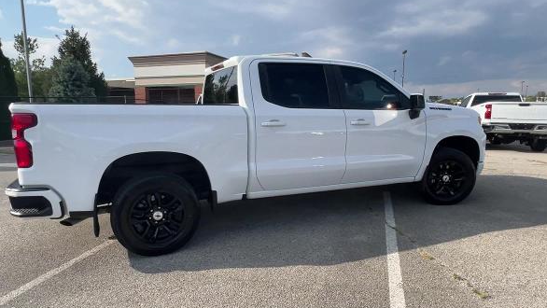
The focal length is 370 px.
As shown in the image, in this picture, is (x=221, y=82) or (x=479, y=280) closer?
(x=479, y=280)

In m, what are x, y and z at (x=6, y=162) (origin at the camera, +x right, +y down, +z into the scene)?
(-7.42, 0.25, 10.13)

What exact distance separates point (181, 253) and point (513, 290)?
297 cm

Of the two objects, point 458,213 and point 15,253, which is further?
point 458,213

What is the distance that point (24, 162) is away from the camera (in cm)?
319

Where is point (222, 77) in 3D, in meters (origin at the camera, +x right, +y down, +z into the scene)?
(-0.65, -0.98, 4.72)

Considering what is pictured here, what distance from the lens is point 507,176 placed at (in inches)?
302

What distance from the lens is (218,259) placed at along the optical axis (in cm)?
361

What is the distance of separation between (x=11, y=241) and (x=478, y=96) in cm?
1523

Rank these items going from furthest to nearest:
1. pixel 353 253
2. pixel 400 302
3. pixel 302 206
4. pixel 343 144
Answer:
pixel 302 206
pixel 343 144
pixel 353 253
pixel 400 302

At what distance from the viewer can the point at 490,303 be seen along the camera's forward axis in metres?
2.79

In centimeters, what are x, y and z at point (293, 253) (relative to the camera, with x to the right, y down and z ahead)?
(20, 100, 372)

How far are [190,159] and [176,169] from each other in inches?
8.0

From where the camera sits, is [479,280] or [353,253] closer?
[479,280]

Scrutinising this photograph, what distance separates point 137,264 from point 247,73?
7.54 feet

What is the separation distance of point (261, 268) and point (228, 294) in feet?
1.75

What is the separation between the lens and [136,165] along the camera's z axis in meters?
3.75

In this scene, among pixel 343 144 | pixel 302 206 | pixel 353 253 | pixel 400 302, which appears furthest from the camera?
pixel 302 206

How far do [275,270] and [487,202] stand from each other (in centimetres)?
392

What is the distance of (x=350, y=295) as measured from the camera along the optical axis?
2.91 meters

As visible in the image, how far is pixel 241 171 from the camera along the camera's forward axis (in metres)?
3.92

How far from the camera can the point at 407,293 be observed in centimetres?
294

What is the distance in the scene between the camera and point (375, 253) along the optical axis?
12.1 ft
